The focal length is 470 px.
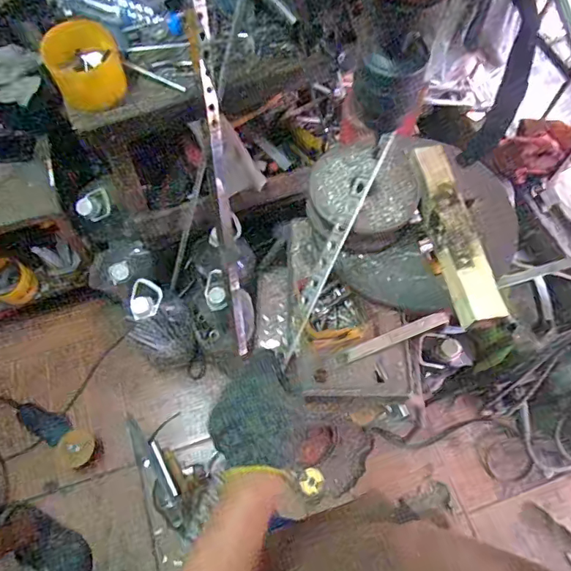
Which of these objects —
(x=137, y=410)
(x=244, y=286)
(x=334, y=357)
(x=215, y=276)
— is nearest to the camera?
(x=334, y=357)

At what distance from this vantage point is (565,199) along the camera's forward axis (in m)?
1.070

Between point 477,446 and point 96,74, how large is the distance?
4.160ft

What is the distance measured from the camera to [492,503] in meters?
1.245

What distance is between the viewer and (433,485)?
1243mm

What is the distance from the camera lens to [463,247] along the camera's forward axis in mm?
515

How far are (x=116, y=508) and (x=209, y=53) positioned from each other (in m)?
1.145

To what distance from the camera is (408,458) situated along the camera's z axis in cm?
126.1

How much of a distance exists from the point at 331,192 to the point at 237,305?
0.595m

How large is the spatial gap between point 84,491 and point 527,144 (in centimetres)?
141.9

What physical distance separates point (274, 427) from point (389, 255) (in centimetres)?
88.8

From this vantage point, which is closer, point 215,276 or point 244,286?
point 215,276

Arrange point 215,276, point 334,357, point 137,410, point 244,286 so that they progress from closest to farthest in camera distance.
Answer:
point 334,357 < point 215,276 < point 244,286 < point 137,410

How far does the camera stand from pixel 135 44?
2.731 ft

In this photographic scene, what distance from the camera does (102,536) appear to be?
1207 millimetres

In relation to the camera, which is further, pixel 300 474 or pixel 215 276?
pixel 300 474

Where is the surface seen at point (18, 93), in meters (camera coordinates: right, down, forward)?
(-0.625, -0.450, 1.092)

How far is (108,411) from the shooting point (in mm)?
1314

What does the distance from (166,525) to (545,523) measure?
100.2cm

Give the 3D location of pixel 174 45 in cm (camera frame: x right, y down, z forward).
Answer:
(-19.2, -41.6, 80.9)

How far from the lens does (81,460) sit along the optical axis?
1242mm

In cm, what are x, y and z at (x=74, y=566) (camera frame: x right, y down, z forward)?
(-51.1, 68.0, 112.9)

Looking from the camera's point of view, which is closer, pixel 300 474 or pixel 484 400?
pixel 484 400
